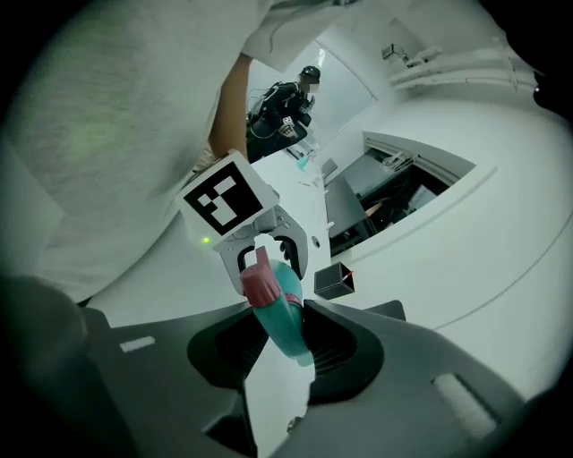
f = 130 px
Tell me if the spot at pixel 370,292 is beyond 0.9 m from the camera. no
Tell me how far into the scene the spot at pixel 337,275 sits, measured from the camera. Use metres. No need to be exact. 0.41
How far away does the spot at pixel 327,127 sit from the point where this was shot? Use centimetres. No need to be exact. 200
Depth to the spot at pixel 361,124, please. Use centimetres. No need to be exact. 185
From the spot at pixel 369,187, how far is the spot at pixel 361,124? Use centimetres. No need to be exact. 143
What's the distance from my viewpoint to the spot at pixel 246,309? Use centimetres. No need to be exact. 8
